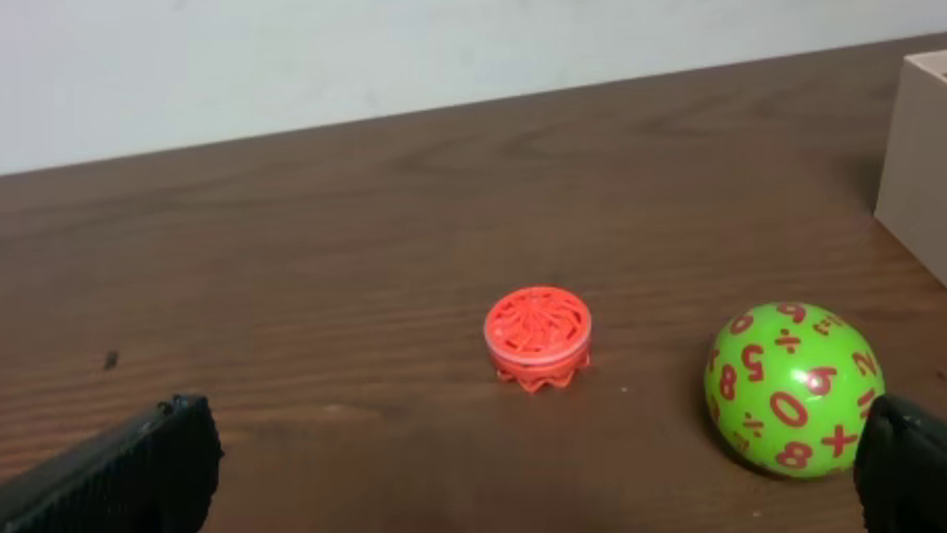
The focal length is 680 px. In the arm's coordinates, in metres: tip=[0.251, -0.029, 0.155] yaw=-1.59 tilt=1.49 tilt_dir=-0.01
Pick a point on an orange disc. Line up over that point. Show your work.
Orange disc: pixel (535, 325)
Where the gripper would land: below the picture
Offset right in the picture ~ -0.009 m
Offset up in the picture ~ 0.179 m
Picture right, in the arm's axes = (cos(yaw), sin(yaw)) = (cos(-1.59), sin(-1.59)) = (-0.019, -1.000)
Picture up, in the arm's axes = (-sin(yaw), cos(yaw)) = (1.000, -0.019)
Move = offset right * picture right + offset up * picture up = -0.009 * (-0.019, -1.000) + 0.179 * (1.000, -0.019) = (0.179, 0.006) m
Target = tip + move = (0.251, -0.029) + (0.179, 0.006) = (0.430, -0.023) m
Length of the move = sqrt(0.179**2 + 0.006**2) = 0.179 m
Lined up before the move (within 0.02 m)? 0.179 >= 0.02, so no
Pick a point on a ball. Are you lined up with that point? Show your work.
Ball: pixel (796, 382)
Where the gripper would land: below the picture
Offset right in the picture ~ 0.084 m
Offset up in the picture ~ 0.104 m
Picture right, in the arm's axes = (cos(yaw), sin(yaw)) = (cos(-1.59), sin(-1.59)) = (-0.019, -1.000)
Picture up, in the arm's axes = (-sin(yaw), cos(yaw)) = (1.000, -0.019)
Move = offset right * picture right + offset up * picture up = 0.084 * (-0.019, -1.000) + 0.104 * (1.000, -0.019) = (0.102, -0.086) m
Target = tip + move = (0.251, -0.029) + (0.102, -0.086) = (0.353, -0.115) m
Length of the move = sqrt(0.102**2 + (-0.086)**2) = 0.133 m
Lined up (within 0.02 m)? 0.133 >= 0.02, so no
